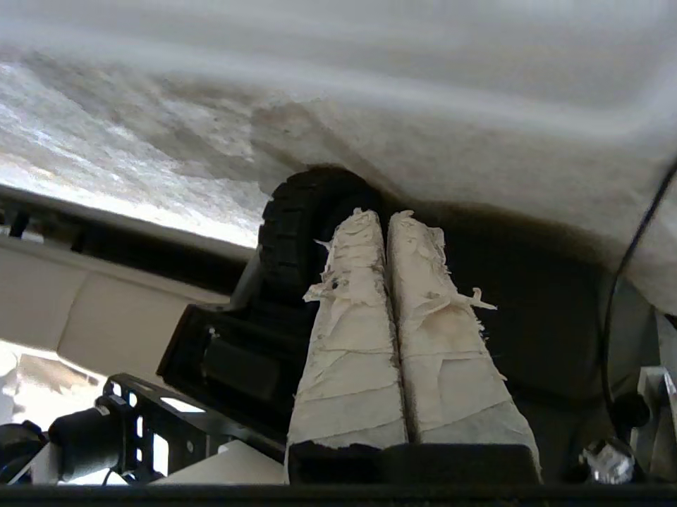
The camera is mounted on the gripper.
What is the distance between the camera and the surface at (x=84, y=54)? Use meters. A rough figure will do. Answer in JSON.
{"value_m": 0.34}
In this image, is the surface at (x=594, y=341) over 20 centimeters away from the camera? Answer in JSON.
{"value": true}
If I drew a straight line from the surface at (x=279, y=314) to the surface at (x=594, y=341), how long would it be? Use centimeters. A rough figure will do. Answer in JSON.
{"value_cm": 27}
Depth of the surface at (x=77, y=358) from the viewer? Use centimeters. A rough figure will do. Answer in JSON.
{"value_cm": 118}
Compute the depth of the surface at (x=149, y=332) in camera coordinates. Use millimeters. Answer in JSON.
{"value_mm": 1188}
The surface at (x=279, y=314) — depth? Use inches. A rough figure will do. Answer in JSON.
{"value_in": 16}
